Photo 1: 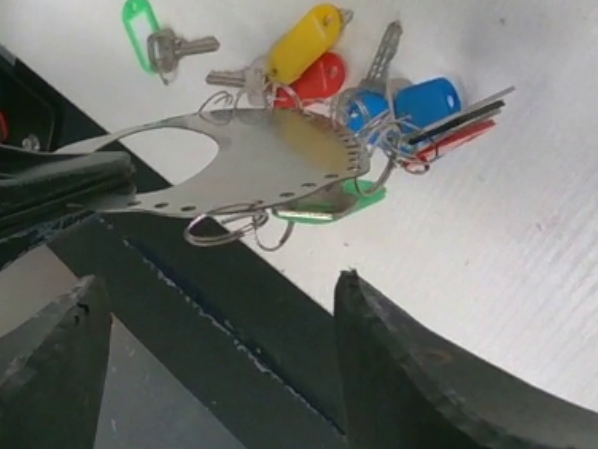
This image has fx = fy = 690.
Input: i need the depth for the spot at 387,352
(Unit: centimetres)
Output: about 9.9 centimetres
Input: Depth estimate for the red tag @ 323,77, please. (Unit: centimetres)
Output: about 34.7 centimetres
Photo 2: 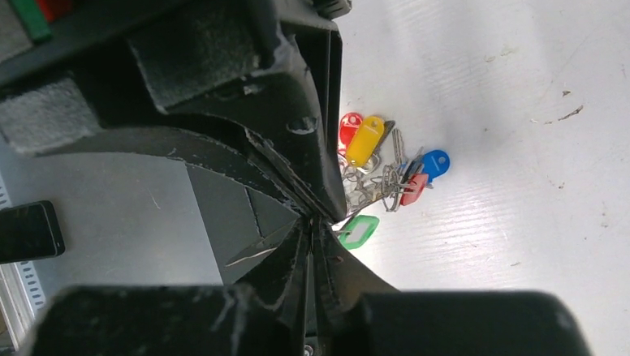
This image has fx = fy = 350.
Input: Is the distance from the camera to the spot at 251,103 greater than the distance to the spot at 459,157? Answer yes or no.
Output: no
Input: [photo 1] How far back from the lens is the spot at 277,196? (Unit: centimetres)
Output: about 19.2 centimetres
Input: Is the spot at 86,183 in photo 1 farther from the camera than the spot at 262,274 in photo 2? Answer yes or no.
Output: yes
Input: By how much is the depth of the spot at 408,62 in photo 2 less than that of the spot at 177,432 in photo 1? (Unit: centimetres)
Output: 19.1 centimetres
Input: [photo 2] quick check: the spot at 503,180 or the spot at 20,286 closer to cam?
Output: the spot at 503,180
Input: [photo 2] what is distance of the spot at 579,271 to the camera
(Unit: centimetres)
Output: about 27.6 centimetres
